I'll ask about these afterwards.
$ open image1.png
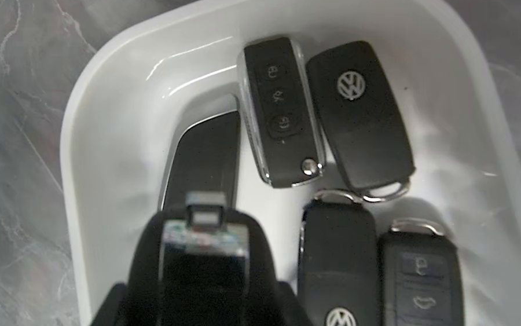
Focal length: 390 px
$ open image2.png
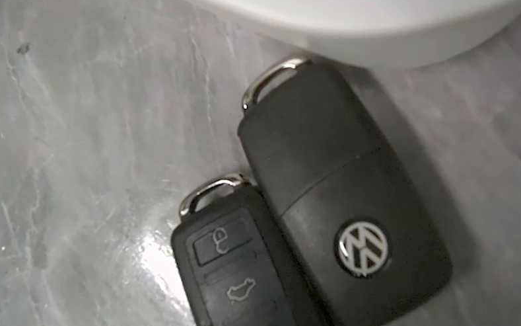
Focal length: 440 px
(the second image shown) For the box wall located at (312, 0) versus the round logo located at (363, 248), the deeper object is the round logo.
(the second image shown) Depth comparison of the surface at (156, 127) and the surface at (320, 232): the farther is the surface at (156, 127).
